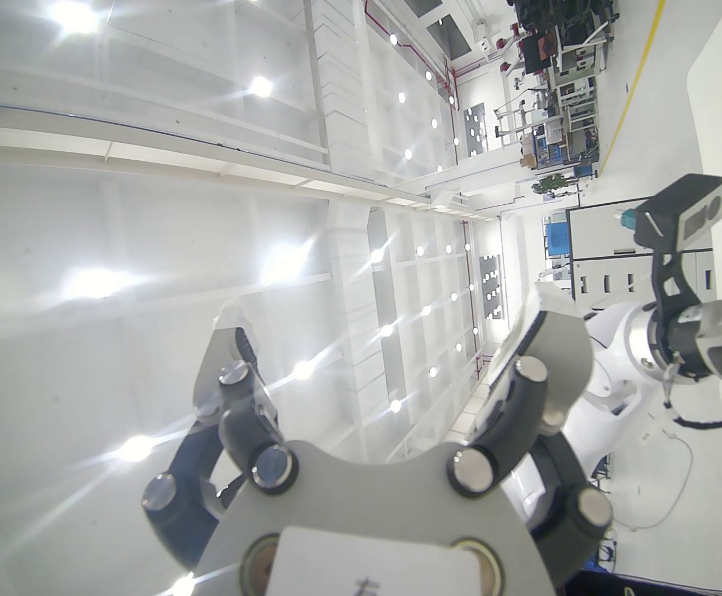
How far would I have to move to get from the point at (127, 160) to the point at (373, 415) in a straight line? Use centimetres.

My estimate is 452.0 cm.

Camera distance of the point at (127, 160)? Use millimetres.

Roughly 2005 mm from the viewpoint.

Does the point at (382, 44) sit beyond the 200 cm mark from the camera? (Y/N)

Y

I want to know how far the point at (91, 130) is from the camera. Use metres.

Somewhere near 1.608 m.

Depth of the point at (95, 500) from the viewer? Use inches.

The point at (95, 500) sits about 78.2 in away.

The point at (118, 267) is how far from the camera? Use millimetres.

The camera is 2258 mm from the point at (118, 267).

